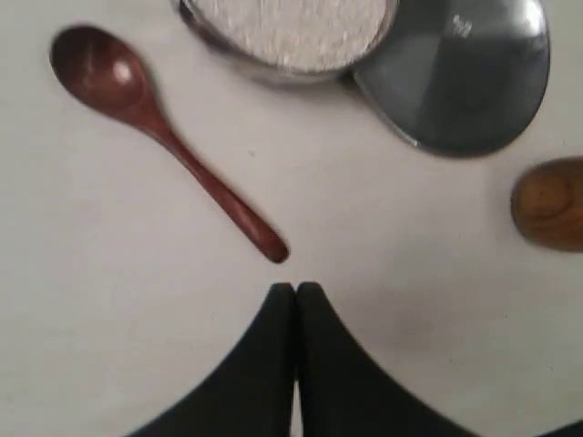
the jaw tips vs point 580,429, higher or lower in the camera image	Higher.
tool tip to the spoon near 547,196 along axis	21 cm.
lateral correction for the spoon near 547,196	Right.
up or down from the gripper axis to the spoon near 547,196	Down.
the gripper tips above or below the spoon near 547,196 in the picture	Below.
